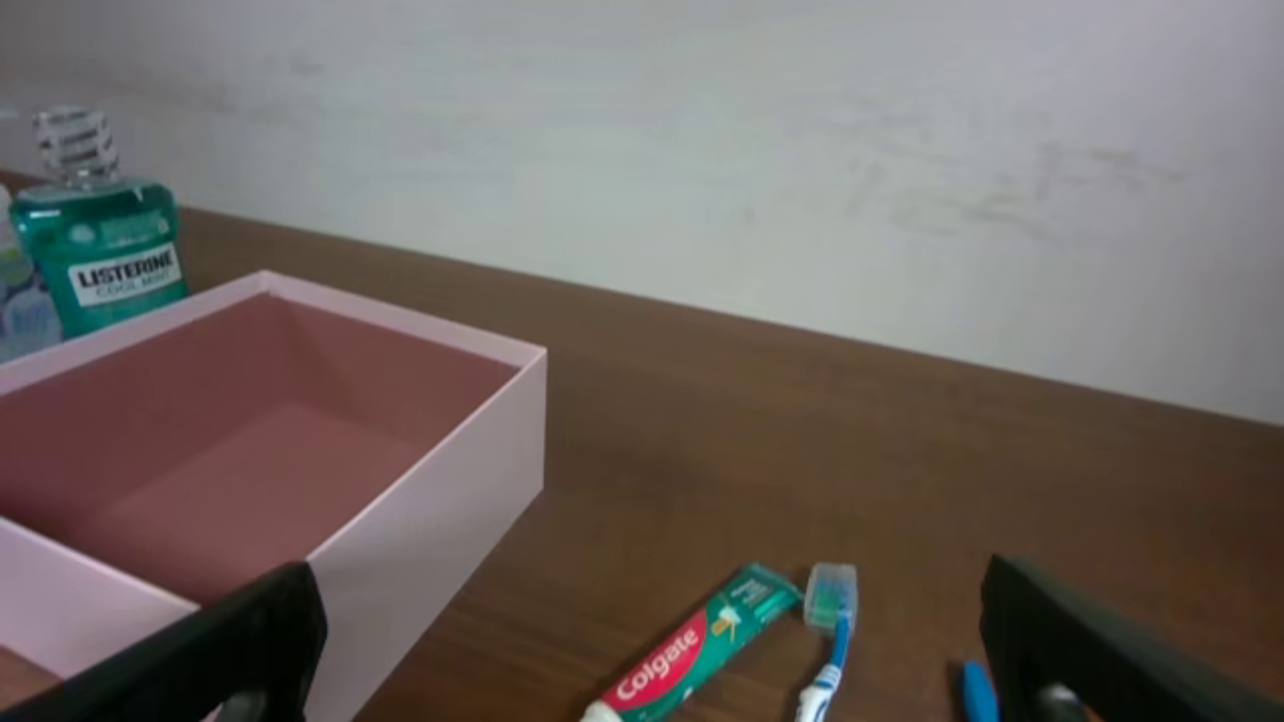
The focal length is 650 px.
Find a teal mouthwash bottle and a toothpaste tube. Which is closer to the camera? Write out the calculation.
Teal mouthwash bottle: at (95, 221), depth ≈ 36.4 cm
Toothpaste tube: at (743, 608), depth ≈ 29.9 cm
Compare the depths: 29.9 < 36.4
Closer to the camera: toothpaste tube
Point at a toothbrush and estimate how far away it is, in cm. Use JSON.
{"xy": [831, 602], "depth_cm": 30.9}
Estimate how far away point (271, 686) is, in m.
0.084
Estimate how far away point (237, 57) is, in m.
0.666
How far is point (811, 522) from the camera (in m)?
0.379
